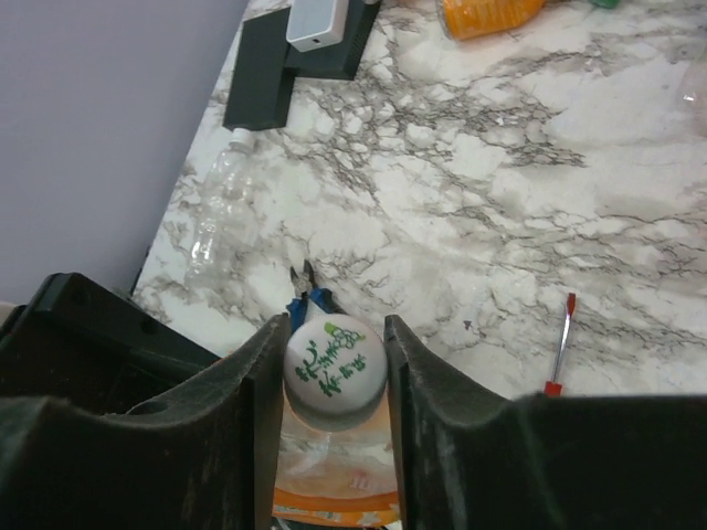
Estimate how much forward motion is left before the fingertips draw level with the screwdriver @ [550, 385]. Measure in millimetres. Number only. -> 67
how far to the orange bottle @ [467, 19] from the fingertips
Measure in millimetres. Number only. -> 377
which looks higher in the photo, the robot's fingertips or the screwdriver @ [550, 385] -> the robot's fingertips
